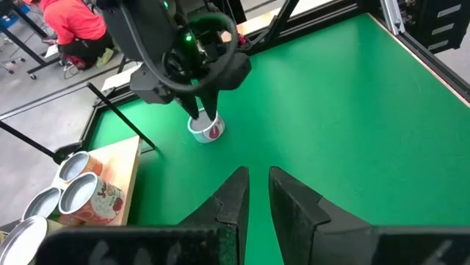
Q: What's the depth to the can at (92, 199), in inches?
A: 12.8 in
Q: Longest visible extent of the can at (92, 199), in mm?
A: 83 mm
